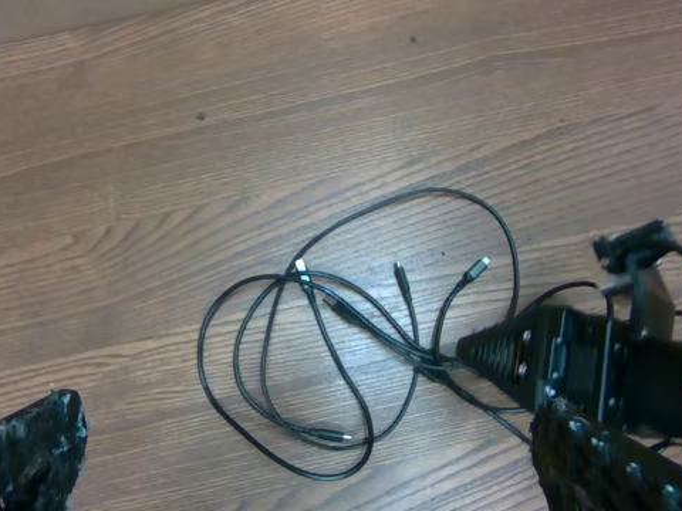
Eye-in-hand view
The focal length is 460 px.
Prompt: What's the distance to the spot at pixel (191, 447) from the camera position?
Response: Its depth is about 41.2 cm.

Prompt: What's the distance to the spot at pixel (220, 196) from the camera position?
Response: Its depth is about 47.7 cm.

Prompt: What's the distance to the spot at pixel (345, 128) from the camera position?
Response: Its depth is about 50.2 cm.

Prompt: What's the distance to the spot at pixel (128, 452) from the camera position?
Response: Its depth is about 40.9 cm.

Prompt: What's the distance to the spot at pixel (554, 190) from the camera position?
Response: Its depth is about 49.0 cm.

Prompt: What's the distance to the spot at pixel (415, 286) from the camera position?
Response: Its depth is about 45.9 cm.

